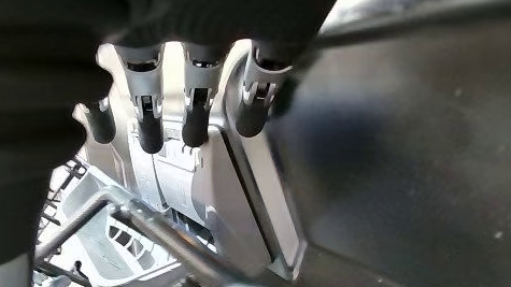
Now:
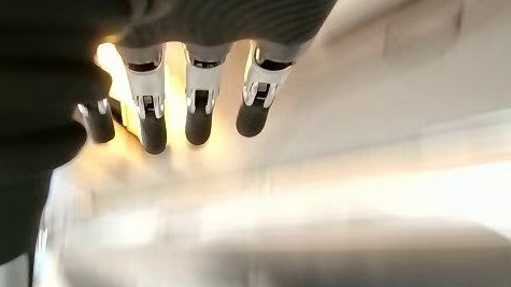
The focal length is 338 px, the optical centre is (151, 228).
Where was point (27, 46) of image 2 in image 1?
on the gripper
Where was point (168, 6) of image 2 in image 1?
on the gripper
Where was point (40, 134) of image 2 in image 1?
on the gripper
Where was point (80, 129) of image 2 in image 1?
on the gripper
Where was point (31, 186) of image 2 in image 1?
on the gripper
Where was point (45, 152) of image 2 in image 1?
on the gripper
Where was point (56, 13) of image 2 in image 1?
on the gripper
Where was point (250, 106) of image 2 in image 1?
on the gripper
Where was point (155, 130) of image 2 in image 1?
on the gripper
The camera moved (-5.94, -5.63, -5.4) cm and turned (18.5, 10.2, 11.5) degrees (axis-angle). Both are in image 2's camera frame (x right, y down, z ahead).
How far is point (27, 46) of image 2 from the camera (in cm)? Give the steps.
Same point in image 1: it moves with the camera, so can't triangulate
Estimated depth ≈ 5.1 cm
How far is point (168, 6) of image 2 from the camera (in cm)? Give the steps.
Same point in image 1: it moves with the camera, so can't triangulate
Estimated depth ≈ 6.8 cm
